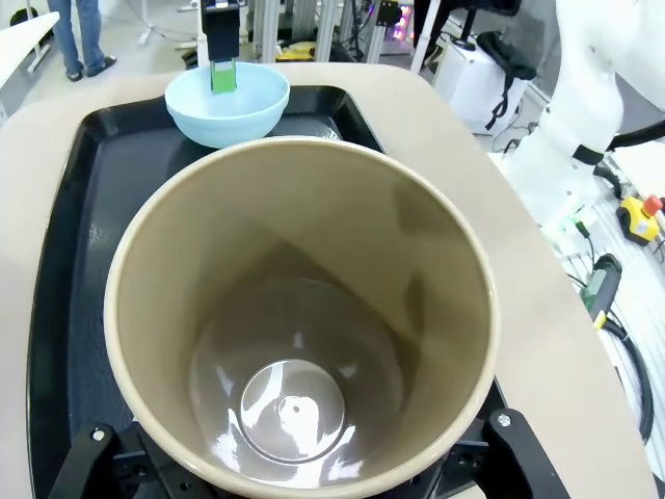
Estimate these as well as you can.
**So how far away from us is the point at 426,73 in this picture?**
~240.1 cm

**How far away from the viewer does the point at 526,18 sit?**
~258.8 cm

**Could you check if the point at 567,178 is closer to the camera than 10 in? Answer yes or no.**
no

